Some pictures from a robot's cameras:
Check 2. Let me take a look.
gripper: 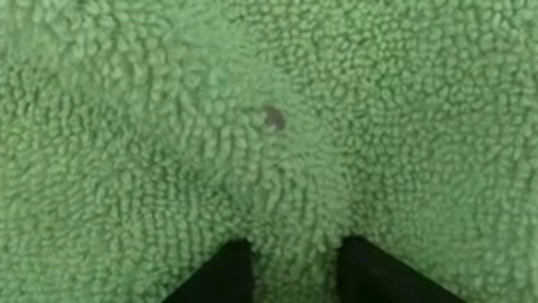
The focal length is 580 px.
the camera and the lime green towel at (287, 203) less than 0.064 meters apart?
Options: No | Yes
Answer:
No
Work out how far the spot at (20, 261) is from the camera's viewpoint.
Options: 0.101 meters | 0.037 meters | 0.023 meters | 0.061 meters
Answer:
0.101 meters
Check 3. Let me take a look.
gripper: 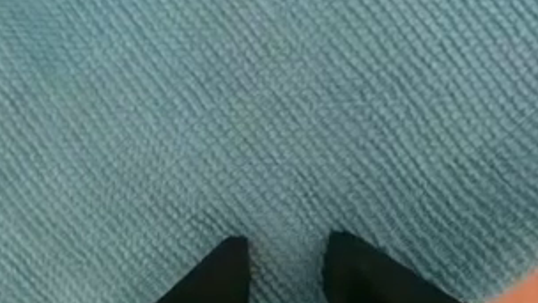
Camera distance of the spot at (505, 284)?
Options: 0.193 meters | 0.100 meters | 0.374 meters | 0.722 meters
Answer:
0.100 meters
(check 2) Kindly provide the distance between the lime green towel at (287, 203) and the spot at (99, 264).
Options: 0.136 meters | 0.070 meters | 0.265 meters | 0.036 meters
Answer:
0.036 meters
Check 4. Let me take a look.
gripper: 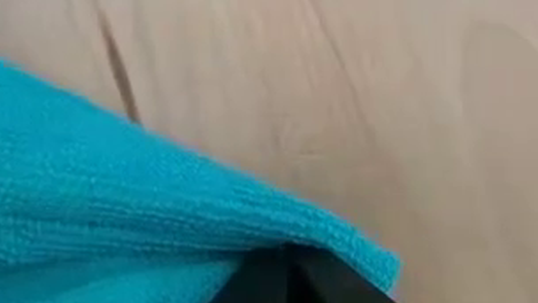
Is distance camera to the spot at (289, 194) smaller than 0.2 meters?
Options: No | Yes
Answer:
Yes
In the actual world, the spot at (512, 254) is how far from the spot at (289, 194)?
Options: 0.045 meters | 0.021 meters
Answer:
0.045 meters
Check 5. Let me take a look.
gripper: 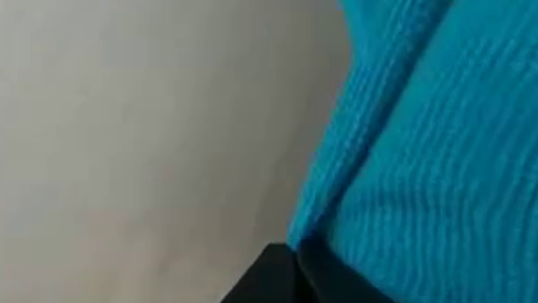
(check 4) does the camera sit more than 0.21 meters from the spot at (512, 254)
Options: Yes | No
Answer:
No
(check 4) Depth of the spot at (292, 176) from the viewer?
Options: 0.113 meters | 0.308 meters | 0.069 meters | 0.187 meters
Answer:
0.113 meters
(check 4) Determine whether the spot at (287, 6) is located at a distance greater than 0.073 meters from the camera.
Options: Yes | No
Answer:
Yes
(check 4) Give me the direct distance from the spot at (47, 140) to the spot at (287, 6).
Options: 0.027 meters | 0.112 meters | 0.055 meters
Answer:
0.055 meters
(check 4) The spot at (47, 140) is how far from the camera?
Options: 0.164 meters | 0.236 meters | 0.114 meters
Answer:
0.114 meters
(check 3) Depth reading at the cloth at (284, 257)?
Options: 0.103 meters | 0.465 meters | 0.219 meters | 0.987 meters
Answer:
0.103 meters
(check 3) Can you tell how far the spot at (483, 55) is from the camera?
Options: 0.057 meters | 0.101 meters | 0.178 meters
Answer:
0.101 meters
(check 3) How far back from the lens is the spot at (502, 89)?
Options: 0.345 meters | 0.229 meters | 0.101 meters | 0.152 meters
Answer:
0.101 meters
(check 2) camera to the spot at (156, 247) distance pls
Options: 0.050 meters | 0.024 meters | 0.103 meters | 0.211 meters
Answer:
0.103 meters
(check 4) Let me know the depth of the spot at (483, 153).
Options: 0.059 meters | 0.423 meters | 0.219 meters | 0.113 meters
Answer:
0.113 meters
